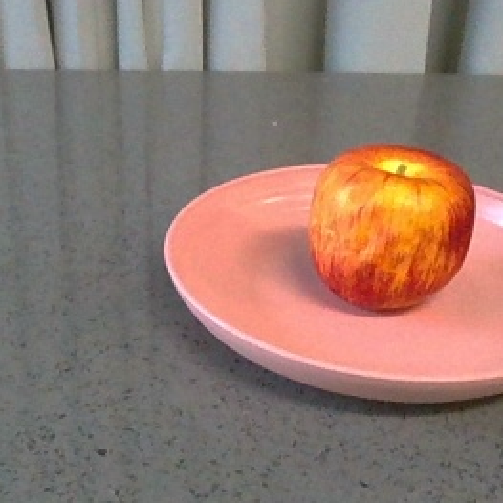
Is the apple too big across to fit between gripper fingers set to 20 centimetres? No
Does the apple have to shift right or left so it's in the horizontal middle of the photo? left
